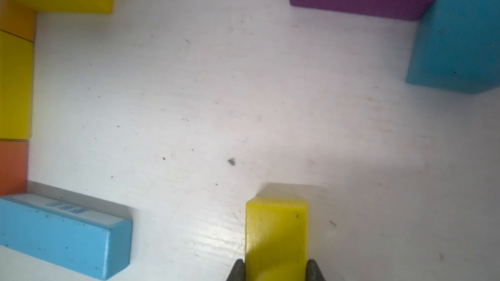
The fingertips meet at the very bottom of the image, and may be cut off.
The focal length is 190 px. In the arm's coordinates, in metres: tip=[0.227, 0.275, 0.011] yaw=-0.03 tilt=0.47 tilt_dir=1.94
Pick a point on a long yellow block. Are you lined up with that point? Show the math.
Long yellow block: pixel (275, 217)
Going straight down, the gripper lands at: (274, 270)
Error right in the image: about 0.002 m
Error up in the image: about 0.028 m
Image right, in the arm's axes = (cos(yaw), sin(yaw)) = (cos(-0.03), sin(-0.03)) = (1.000, -0.030)
Image up, in the arm's axes = (-sin(yaw), cos(yaw)) = (0.030, 1.000)
Move = error right * image right + error up * image up = 0.002 * (1.000, -0.030) + 0.028 * (0.030, 1.000) = (0.003, 0.028) m
New position = tip + move = (0.227, 0.275) + (0.003, 0.028) = (0.230, 0.303) m
Length of the move = sqrt(0.003^2 + 0.028^2) = 0.028 m
Lined up (within 0.02 m)? 0.028 >= 0.02, so no
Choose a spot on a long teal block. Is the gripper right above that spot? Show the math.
Long teal block: pixel (75, 237)
Going straight down, the gripper lands at: (274, 270)
Error right in the image: about -0.111 m
Error up in the image: about 0.010 m
Image right, in the arm's axes = (cos(yaw), sin(yaw)) = (cos(-0.03), sin(-0.03)) = (1.000, -0.030)
Image up, in the arm's axes = (-sin(yaw), cos(yaw)) = (0.030, 1.000)
Move = error right * image right + error up * image up = -0.111 * (1.000, -0.030) + 0.010 * (0.030, 1.000) = (-0.111, 0.013) m
New position = tip + move = (0.227, 0.275) + (-0.111, 0.013) = (0.116, 0.288) m
Length of the move = sqrt((-0.111)^2 + 0.013^2) = 0.112 m
Lined up (within 0.02 m)? 0.112 >= 0.02, so no
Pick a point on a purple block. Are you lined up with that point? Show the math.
Purple block: pixel (392, 3)
Going straight down, the gripper lands at: (274, 270)
Error right in the image: about 0.049 m
Error up in the image: about 0.112 m
Image right, in the arm's axes = (cos(yaw), sin(yaw)) = (cos(-0.03), sin(-0.03)) = (1.000, -0.030)
Image up, in the arm's axes = (-sin(yaw), cos(yaw)) = (0.030, 1.000)
Move = error right * image right + error up * image up = 0.049 * (1.000, -0.030) + 0.112 * (0.030, 1.000) = (0.052, 0.111) m
New position = tip + move = (0.227, 0.275) + (0.052, 0.111) = (0.279, 0.386) m
Length of the move = sqrt(0.052^2 + 0.111^2) = 0.123 m
Lined up (within 0.02 m)? 0.123 >= 0.02, so no
